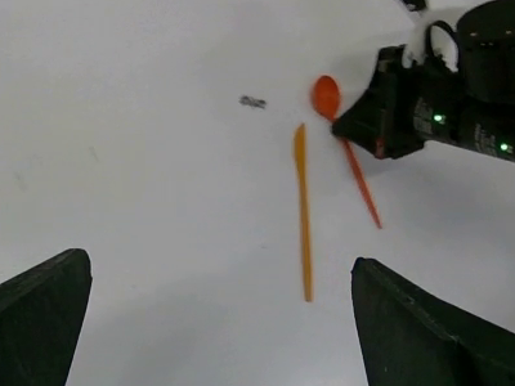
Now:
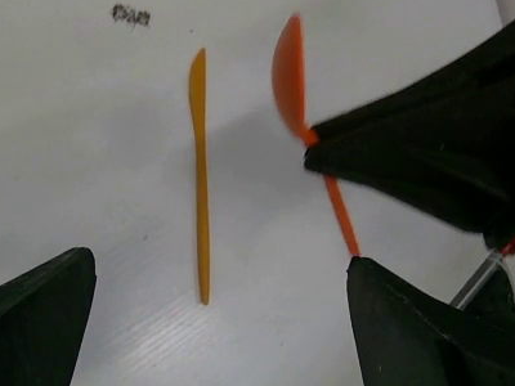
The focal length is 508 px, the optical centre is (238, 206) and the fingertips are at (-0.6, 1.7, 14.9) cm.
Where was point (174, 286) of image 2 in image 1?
[285, 290]
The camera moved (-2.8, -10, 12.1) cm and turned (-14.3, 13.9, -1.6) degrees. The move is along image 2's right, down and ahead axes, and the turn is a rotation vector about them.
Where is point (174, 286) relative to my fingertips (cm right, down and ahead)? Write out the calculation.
Same point in image 1: (285, 290)
Lens distortion: small
Without the rotation = (285, 290) rotated by (14.3, -13.9, 1.6) degrees = (160, 161)
Shift in y = 161 - 286 = -125 px
Pixels from centre = 161 - 206 = -45 px
Depth = (focal length * move down - pixels from centre * move ahead) / shift = (508 * (-10) - (-45) * 12.1) / (-125) = (-5080 - (-544.5)) / (-125) = -4535.5 / (-125) = 36.3 cm
Right of the camera = (x - centre x) * depth / focal length = (174 - 238) * 36.3 / 508 = -4.6 cm
Down from the camera = (y - centre y) * depth / focal length = (286 - 206) * 36.3 / 508 = 5.7 cm
Offset = (right, down, depth) - fingertips = (-4.6, 5.7, 36.3) - (-0.6, 1.7, 14.9) = (-4.0, 4.0, 21.4) cm
Would closing now pinch that exact spot? no
